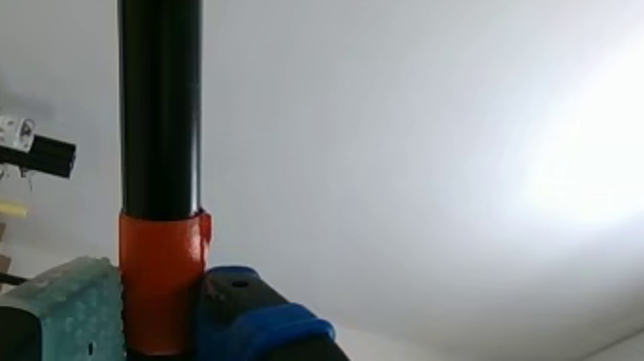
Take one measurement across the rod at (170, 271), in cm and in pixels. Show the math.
True size ≈ 1.2 cm
Opposite edges: (121, 272), (203, 271)
Apparent size = sqrt((203 - 121)^2 + (272 - 271)^2) = 82 px
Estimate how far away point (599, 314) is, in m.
2.306
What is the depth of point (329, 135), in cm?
173.1
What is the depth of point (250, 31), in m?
1.477
